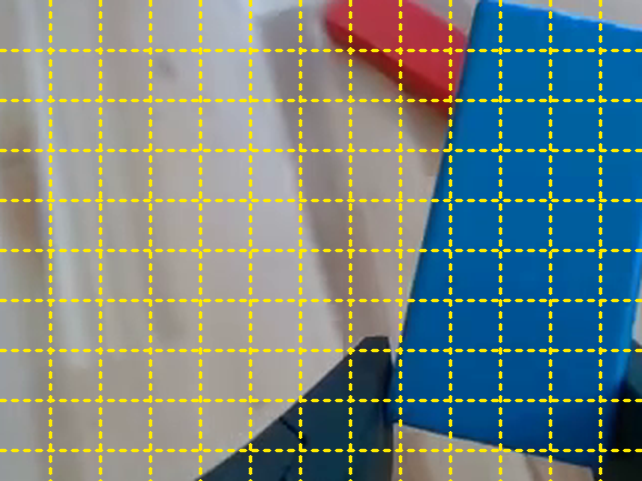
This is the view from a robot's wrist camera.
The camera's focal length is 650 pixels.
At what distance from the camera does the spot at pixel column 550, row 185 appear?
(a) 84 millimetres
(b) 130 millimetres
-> a
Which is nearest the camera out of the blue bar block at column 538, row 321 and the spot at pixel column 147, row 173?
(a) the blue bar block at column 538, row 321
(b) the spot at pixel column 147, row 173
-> a
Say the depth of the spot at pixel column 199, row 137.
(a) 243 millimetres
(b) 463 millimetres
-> a
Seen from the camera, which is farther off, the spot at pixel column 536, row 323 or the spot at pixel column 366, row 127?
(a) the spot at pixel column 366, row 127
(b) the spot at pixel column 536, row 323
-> a
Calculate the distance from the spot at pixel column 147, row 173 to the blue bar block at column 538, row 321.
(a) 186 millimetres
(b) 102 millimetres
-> a
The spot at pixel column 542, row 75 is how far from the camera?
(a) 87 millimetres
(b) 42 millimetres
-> a
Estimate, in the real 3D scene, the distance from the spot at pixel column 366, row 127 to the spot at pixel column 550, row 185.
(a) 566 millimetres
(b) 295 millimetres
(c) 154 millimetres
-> c
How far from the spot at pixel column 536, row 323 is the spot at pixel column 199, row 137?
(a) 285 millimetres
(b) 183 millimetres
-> b
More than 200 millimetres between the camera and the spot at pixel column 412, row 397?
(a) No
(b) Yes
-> a
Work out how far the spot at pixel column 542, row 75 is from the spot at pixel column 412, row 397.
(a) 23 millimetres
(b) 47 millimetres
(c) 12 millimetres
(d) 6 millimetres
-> b
